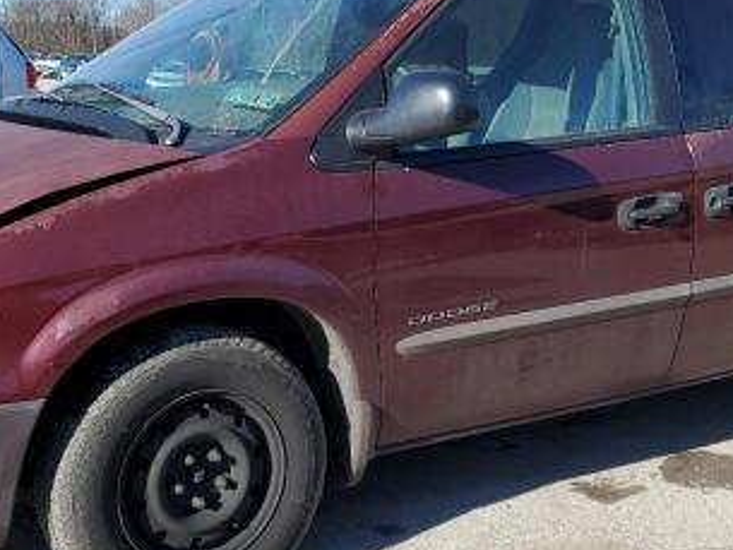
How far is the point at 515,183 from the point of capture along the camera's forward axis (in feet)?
11.3

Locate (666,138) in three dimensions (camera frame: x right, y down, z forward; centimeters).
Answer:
(95, -43, 379)

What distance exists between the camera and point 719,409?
4947mm

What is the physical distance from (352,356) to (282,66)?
0.88 m

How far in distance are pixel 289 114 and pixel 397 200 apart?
1.22 feet

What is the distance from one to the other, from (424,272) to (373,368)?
0.30m

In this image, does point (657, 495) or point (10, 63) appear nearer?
point (657, 495)

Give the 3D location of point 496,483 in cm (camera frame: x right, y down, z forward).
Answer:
(45, 72, 408)

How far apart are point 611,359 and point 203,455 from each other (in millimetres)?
1402

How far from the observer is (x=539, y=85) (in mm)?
3687

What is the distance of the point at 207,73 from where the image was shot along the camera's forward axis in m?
3.66

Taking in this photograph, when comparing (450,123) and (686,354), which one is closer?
(450,123)

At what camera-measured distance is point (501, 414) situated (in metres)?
3.63

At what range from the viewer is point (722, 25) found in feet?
13.2

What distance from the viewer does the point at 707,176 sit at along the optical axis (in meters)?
3.84

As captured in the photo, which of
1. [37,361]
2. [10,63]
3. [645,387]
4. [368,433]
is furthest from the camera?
[10,63]

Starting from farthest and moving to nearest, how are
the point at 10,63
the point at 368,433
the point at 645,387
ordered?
the point at 10,63 → the point at 645,387 → the point at 368,433

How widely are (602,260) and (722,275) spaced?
560 millimetres

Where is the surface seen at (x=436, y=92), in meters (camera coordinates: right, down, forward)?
(0.18, -0.47, 3.09)

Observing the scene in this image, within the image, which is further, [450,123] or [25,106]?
[25,106]

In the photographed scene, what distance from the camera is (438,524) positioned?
374 centimetres

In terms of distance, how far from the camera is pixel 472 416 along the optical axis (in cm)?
357

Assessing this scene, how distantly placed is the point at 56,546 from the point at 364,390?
0.91 m
